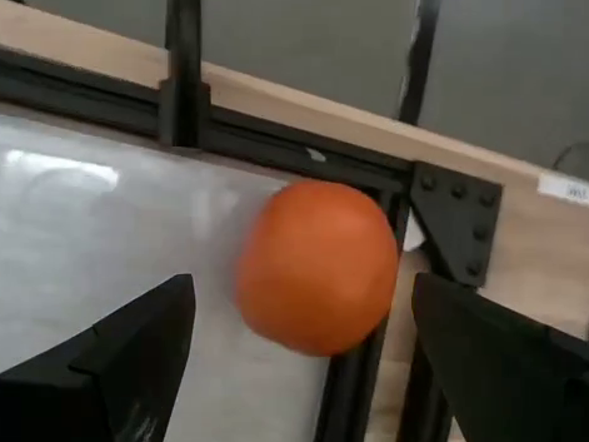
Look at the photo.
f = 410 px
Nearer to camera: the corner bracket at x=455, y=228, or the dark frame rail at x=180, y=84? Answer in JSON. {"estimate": "dark frame rail"}
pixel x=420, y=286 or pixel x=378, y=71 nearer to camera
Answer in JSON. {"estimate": "pixel x=420, y=286"}
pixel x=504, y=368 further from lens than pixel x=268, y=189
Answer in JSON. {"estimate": false}
